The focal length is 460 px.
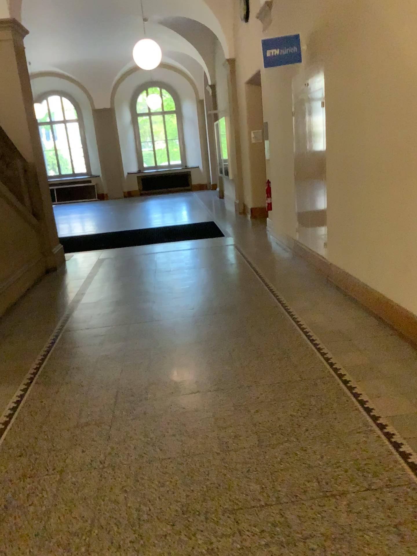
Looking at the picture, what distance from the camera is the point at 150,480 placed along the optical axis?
7.12 feet

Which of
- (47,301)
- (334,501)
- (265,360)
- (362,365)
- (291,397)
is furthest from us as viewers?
(47,301)

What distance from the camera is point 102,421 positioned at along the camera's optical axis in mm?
2684

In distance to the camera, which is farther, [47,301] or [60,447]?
[47,301]

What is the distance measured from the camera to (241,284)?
4988 mm

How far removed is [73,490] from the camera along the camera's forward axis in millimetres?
2148

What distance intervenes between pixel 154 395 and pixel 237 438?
716mm

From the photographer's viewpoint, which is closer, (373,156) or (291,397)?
(291,397)

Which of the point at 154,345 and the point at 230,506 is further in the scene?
the point at 154,345

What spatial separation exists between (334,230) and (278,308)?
1.08 metres

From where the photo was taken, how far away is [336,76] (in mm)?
4191

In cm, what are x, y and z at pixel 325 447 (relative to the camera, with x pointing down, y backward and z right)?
(87, -228, 58)

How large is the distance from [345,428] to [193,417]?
2.74ft

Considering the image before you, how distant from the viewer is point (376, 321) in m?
3.76

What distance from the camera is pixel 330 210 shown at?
15.4 ft

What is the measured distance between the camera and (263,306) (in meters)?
4.32

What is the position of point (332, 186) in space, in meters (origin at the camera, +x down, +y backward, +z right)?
(-0.85, -4.61, 1.24)

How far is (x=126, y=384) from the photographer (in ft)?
10.2

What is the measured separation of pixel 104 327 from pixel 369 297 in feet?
7.60

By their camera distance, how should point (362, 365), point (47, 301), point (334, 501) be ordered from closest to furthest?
point (334, 501) < point (362, 365) < point (47, 301)

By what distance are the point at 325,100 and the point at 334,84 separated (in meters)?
0.31

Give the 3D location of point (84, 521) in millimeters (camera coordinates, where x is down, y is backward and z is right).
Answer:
(1059, -1967, -522)

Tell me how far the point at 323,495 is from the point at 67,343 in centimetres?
255
